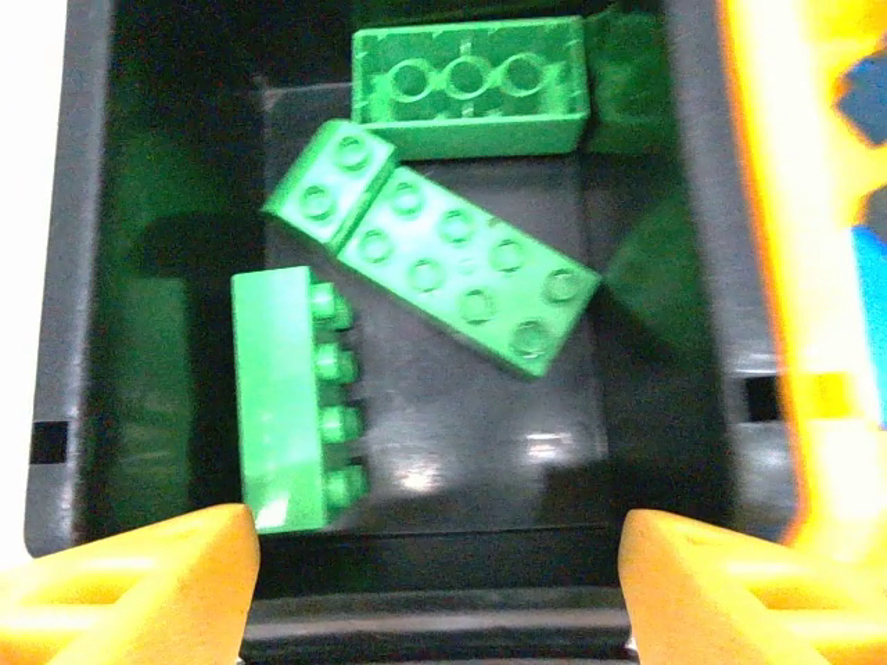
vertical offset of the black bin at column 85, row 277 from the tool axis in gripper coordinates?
1.6 in up

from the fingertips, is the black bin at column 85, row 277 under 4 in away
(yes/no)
yes

